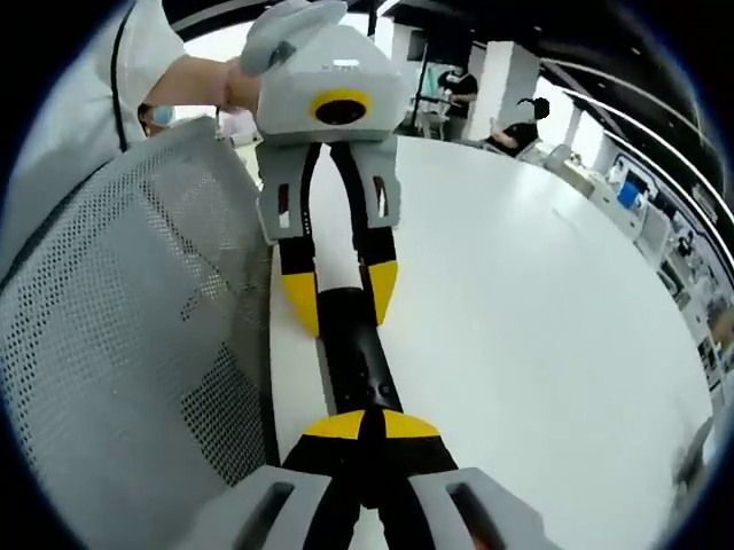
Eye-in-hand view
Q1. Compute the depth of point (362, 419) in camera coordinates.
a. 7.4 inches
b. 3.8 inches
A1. b. 3.8 inches

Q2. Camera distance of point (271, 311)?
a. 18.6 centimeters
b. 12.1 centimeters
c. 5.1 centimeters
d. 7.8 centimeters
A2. a. 18.6 centimeters

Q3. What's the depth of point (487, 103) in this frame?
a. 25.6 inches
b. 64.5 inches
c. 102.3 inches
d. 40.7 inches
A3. c. 102.3 inches

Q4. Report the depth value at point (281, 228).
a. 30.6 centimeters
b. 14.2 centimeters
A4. b. 14.2 centimeters

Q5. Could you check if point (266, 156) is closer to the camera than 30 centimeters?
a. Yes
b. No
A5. a. Yes

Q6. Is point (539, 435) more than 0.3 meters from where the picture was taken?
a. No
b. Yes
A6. a. No

